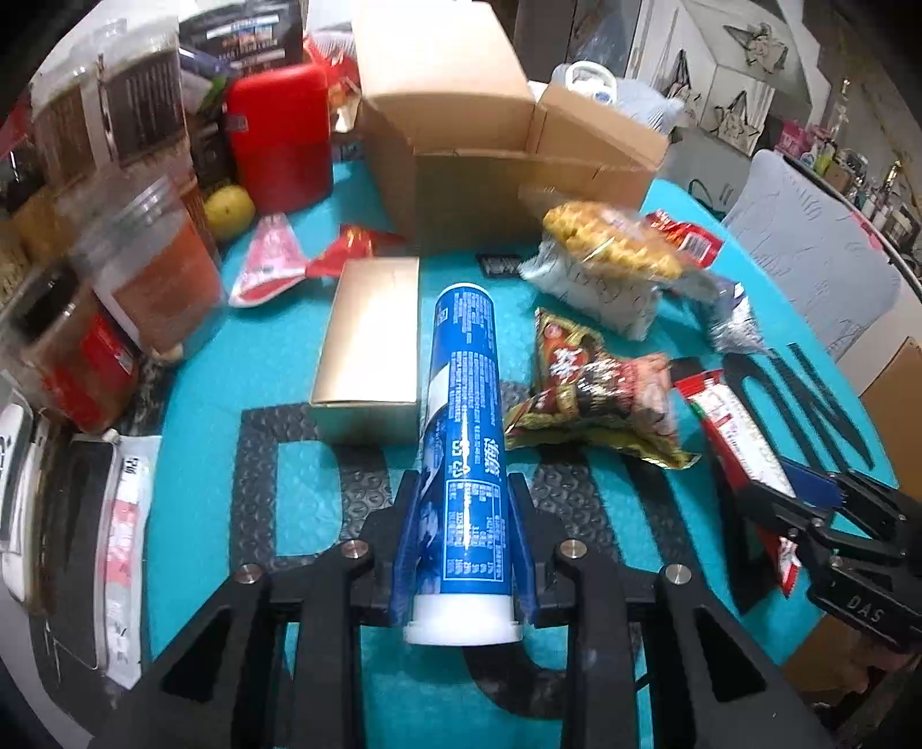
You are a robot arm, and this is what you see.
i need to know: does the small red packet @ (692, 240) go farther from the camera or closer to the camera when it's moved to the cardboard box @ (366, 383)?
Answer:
closer
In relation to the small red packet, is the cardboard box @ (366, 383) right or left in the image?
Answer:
left
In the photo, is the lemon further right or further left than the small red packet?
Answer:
left
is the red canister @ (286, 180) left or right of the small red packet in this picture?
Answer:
left
